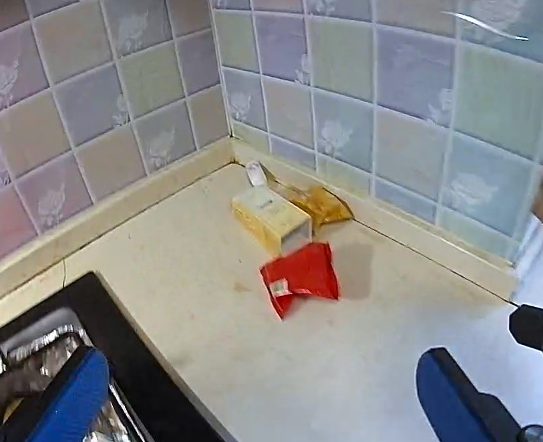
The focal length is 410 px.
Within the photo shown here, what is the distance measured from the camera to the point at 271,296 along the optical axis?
0.506 meters

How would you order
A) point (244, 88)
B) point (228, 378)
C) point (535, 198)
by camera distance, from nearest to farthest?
1. point (535, 198)
2. point (228, 378)
3. point (244, 88)

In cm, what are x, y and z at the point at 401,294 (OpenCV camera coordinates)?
(16.4, 9.2, 49.8)

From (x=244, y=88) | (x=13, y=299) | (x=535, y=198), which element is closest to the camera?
(x=535, y=198)

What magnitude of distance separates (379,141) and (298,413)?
0.344m

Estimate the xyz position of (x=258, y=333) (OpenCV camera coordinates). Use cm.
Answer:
(-1.6, 13.2, 47.6)

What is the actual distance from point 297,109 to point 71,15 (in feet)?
1.184

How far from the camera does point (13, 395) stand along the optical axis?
0.383 metres

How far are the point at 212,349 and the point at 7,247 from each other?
37.3 cm

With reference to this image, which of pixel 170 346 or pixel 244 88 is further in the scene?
pixel 244 88

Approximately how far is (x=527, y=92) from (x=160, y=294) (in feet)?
1.645

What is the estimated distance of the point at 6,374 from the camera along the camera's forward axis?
0.415 metres

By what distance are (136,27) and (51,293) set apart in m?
0.417

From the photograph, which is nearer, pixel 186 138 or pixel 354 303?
pixel 354 303

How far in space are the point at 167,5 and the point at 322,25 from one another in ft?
0.840

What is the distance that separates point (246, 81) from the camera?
651 millimetres

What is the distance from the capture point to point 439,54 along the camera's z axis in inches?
15.49

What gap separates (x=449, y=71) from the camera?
15.52 inches

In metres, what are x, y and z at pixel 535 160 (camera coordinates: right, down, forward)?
(0.276, -0.066, 0.365)

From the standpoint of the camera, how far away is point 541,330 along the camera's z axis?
139 mm

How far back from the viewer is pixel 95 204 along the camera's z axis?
0.633m

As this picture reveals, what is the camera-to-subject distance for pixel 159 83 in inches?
24.48
